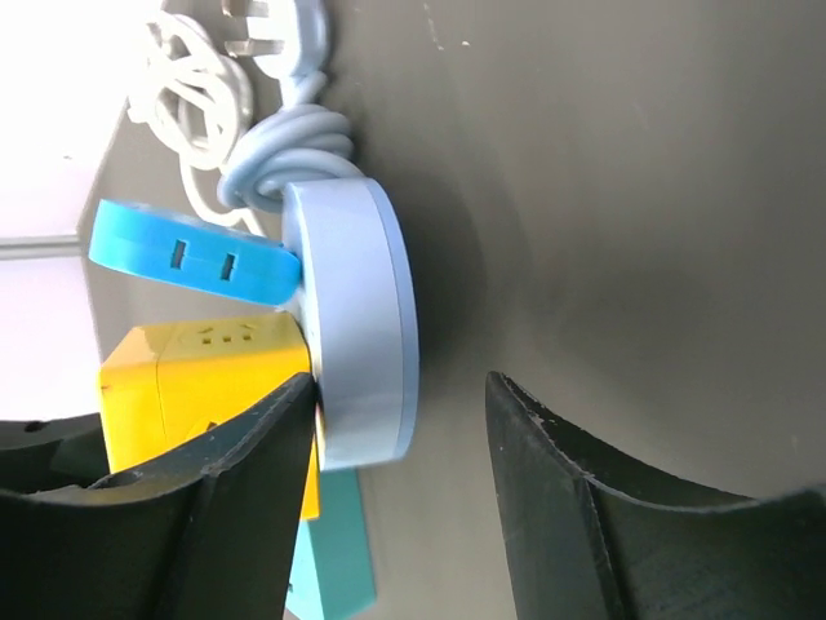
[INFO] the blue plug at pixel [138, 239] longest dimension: 5.7 cm
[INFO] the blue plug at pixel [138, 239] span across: 1.8 cm
